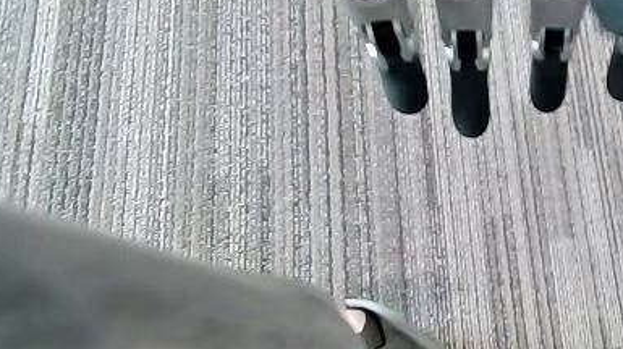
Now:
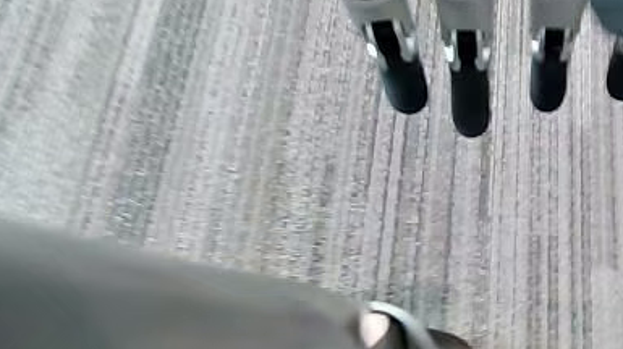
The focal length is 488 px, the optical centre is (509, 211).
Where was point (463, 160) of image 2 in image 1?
[405, 152]
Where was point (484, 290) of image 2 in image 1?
[444, 279]
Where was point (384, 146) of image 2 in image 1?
[319, 149]
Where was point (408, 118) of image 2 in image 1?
[341, 117]
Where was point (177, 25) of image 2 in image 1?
[78, 53]
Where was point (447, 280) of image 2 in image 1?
[404, 275]
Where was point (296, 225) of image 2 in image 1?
[239, 244]
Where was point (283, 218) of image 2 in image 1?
[224, 240]
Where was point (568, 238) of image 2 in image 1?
[522, 214]
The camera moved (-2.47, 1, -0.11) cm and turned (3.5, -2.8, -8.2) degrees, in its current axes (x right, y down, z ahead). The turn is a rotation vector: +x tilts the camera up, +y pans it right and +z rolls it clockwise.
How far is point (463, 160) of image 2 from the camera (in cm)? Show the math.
Same point in image 1: (405, 152)
Lens distortion: small
Without the rotation = (405, 152) rotated by (-3.5, 2.8, 8.2) degrees = (437, 170)
Parallax in x = 437 - 463 = -26 px
Pixels from centre = 437 - 509 = -72 px
Depth = (focal length * move right - pixels from centre * move ahead) / parallax = (488 * (-2.47) - (-72) * (-0.11)) / (-26) = (-1205.36 - 7.92) / (-26) = -1213.28 / (-26) = 46.7 cm
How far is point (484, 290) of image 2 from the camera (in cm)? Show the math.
Same point in image 1: (444, 279)
Lens distortion: small
Without the rotation = (444, 279) rotated by (-3.5, 2.8, 8.2) degrees = (456, 301)
Parallax in x = 456 - 484 = -28 px
Pixels from centre = 456 - 509 = -53 px
Depth = (focal length * move right - pixels from centre * move ahead) / parallax = (488 * (-2.47) - (-53) * (-0.11)) / (-28) = (-1205.36 - 5.83) / (-28) = -1211.19 / (-28) = 43.3 cm
